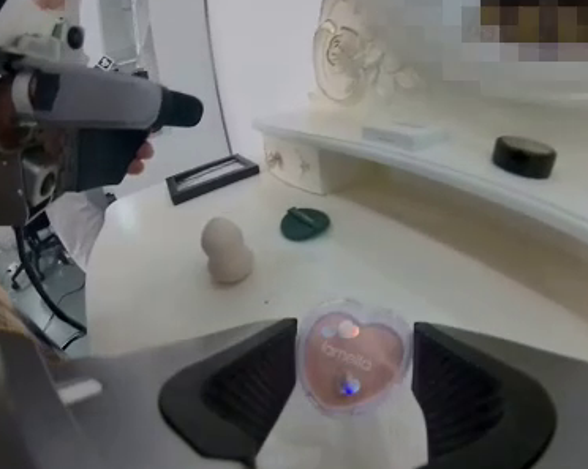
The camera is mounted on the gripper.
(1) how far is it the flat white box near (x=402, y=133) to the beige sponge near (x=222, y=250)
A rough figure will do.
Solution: ~0.18 meters
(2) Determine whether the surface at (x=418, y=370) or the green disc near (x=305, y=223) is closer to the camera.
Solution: the surface at (x=418, y=370)
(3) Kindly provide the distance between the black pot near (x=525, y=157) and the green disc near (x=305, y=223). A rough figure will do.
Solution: ~0.21 meters
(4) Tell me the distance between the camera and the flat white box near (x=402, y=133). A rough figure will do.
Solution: ~0.18 meters
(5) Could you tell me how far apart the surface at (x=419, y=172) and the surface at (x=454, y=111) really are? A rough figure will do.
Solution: ~0.13 meters
